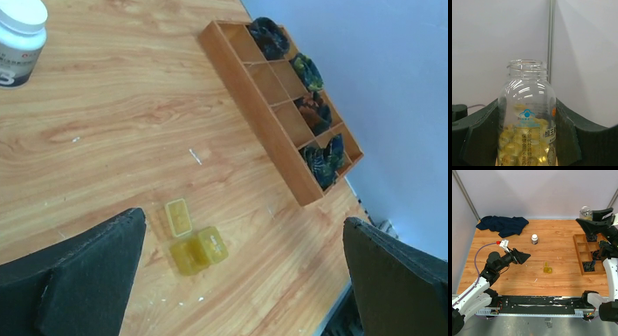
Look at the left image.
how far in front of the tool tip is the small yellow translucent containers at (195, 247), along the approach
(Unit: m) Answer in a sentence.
Along where the gripper points, the separation between its tips and the small yellow translucent containers at (195, 247) is 0.101 m.
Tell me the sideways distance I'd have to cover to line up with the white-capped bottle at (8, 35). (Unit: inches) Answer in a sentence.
Measured sideways from the fingers, the position of the white-capped bottle at (8, 35) is 7.9 in to the left.
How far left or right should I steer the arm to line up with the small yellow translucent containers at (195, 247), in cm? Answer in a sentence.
Compared with the fingertips, the small yellow translucent containers at (195, 247) sits off to the side by 5.5 cm to the left.
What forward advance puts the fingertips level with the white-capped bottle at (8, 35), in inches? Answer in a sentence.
Projected onto the approach axis, the distance from the fingertips to the white-capped bottle at (8, 35) comes to 7.3 in.
